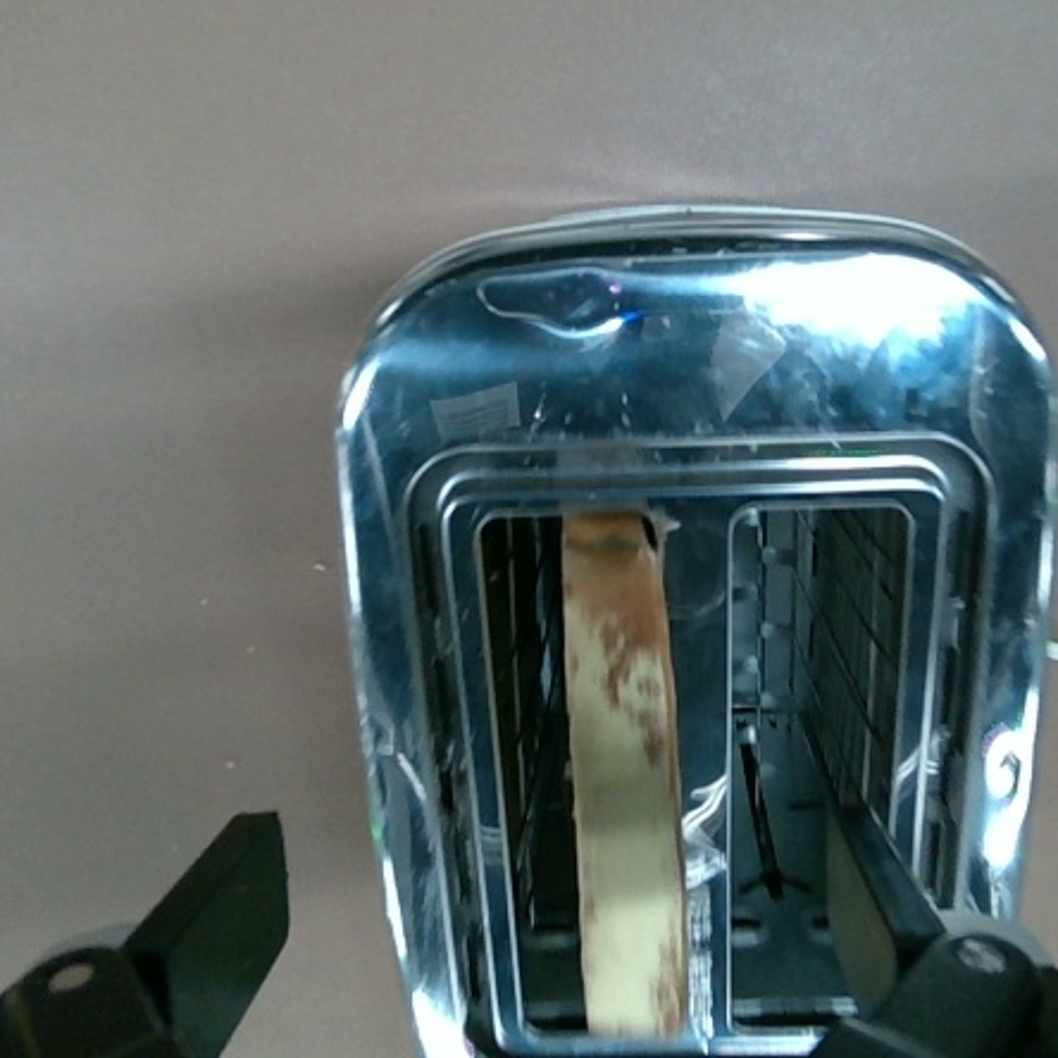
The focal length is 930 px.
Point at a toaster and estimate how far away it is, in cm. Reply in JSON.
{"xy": [763, 427], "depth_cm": 17.7}
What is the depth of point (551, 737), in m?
0.255
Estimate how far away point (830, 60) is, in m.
0.326
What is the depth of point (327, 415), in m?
0.368
